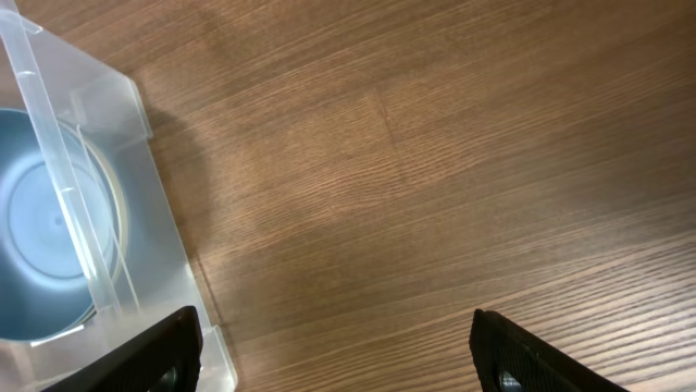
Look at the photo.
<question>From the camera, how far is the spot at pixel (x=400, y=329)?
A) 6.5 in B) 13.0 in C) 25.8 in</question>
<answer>B)</answer>
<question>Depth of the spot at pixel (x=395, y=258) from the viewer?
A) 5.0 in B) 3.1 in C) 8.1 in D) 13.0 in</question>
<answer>D)</answer>
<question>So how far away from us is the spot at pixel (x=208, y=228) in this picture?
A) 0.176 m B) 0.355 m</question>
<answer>B)</answer>
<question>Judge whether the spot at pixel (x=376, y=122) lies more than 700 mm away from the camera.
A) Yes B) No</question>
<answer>B)</answer>
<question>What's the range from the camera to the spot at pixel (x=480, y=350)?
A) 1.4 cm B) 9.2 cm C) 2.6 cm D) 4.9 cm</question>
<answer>B)</answer>
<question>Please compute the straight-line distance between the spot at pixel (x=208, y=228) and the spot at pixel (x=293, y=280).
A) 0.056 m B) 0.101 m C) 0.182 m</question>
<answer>B)</answer>
